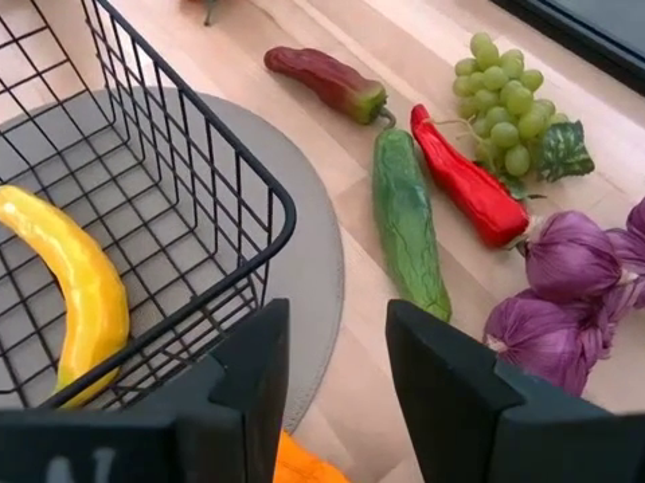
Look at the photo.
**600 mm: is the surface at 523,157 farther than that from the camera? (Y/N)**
N

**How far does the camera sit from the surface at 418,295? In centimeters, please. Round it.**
28 cm

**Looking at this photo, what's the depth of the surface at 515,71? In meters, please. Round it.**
0.34 m

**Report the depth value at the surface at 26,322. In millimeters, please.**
296 mm

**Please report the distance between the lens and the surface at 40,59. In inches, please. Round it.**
17 in

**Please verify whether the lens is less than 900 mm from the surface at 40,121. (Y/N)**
Y

